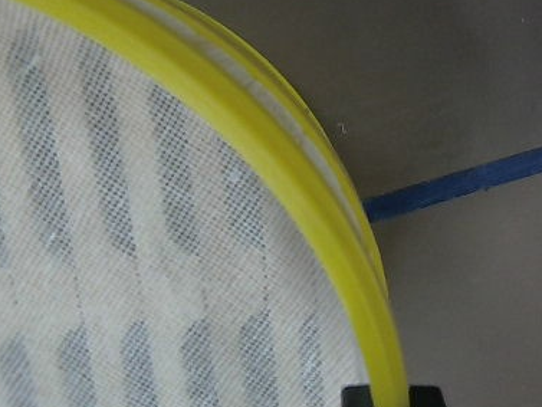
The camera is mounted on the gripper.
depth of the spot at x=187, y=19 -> 14.9 centimetres
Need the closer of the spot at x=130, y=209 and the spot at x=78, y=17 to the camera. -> the spot at x=78, y=17
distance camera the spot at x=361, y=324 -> 14.3 centimetres
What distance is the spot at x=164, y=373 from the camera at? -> 20.5 centimetres
